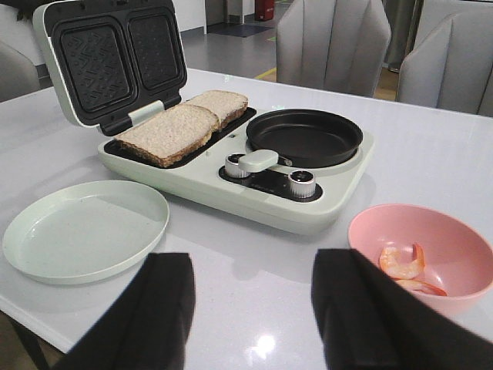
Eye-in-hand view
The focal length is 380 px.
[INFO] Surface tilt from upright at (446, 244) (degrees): 32
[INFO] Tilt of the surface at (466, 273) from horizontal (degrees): 56
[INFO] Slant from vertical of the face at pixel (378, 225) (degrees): 24
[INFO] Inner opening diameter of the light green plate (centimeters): 17.5
